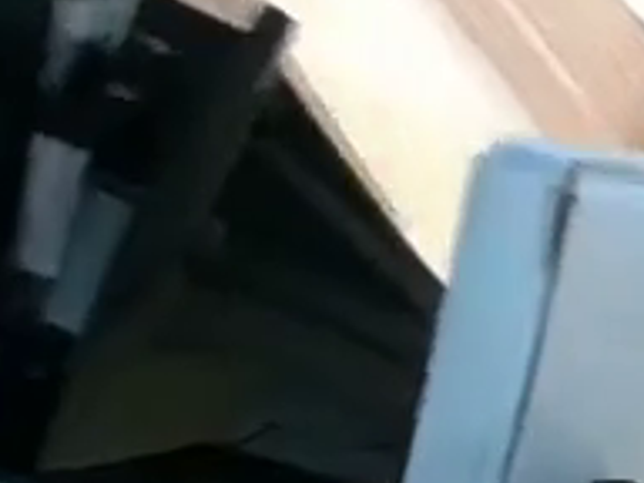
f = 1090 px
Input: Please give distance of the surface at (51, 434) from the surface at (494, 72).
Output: 19.2 cm
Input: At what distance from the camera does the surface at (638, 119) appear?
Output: 23.9 cm
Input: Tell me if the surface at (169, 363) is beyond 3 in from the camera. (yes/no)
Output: Yes
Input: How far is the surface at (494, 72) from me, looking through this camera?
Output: 28.3 cm
